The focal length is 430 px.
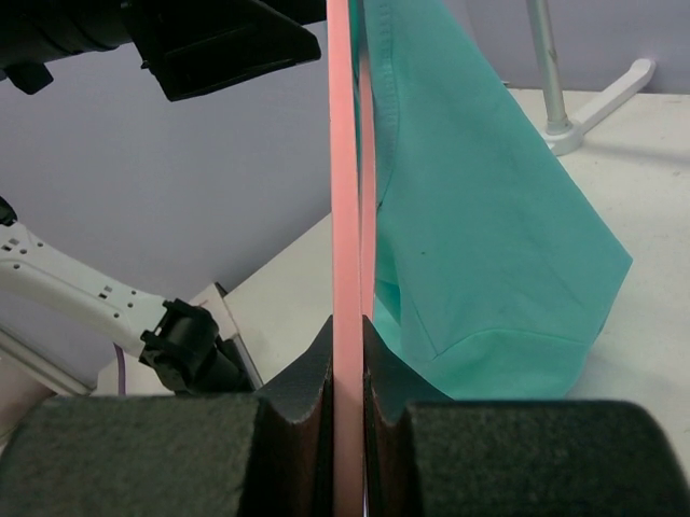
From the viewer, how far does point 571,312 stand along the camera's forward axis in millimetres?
304

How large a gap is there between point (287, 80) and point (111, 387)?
62.2 cm

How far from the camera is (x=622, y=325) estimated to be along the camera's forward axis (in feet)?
1.294

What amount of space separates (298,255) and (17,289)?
0.421m

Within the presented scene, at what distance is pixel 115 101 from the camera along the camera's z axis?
0.645 meters

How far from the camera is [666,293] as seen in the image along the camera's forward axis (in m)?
0.396

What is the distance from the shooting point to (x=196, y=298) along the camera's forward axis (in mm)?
814

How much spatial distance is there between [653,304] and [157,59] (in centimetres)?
45.0

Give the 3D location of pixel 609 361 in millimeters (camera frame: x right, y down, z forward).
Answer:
(230, 86, 377)

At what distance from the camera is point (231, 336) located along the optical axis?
67.3 cm

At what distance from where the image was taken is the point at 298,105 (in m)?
0.777

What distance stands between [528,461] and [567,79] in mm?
911

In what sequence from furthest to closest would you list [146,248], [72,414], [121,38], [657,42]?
[146,248], [657,42], [121,38], [72,414]

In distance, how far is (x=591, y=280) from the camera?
29.5 centimetres

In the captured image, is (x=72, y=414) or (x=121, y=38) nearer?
(x=72, y=414)

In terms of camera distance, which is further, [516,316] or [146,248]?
[146,248]

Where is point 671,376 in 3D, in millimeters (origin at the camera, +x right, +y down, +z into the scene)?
(262, 92, 345)
